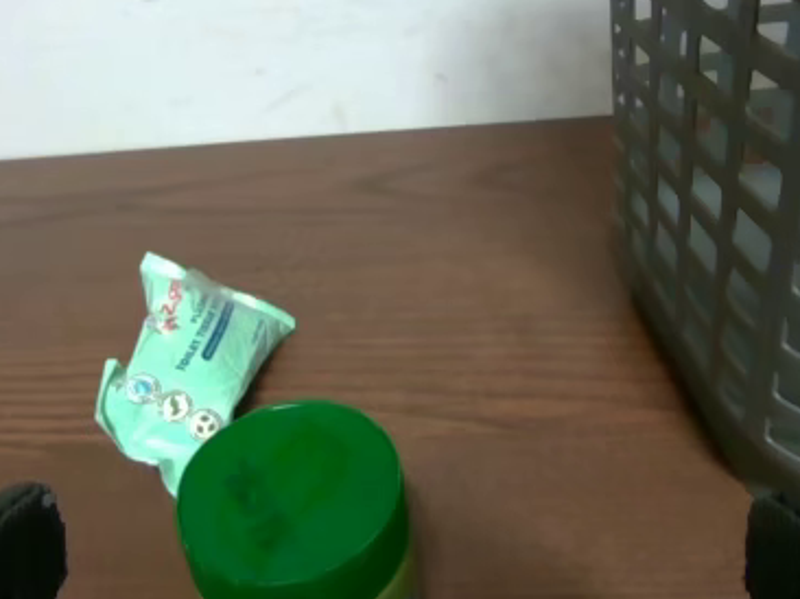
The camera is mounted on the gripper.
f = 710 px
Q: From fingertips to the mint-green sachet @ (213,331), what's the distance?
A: 25.9 cm
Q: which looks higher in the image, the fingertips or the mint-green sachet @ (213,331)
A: the mint-green sachet @ (213,331)
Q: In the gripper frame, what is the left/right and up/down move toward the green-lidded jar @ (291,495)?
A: left: 3.0 cm, down: 7.4 cm
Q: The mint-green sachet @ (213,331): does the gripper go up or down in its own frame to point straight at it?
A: down
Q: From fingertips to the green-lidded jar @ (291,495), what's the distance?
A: 11.6 cm
